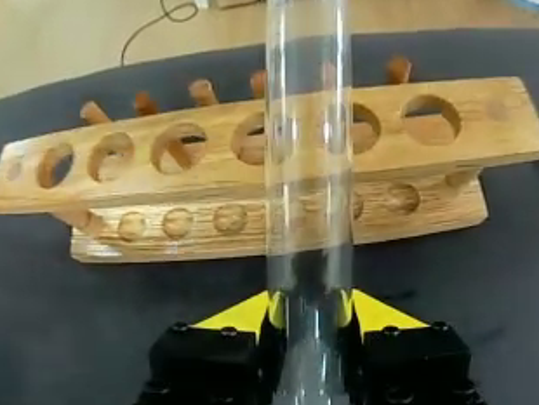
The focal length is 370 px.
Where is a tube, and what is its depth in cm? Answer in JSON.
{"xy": [306, 160], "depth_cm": 9.5}
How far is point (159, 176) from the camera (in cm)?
12.0
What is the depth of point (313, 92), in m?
0.096
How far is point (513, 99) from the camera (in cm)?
12.7
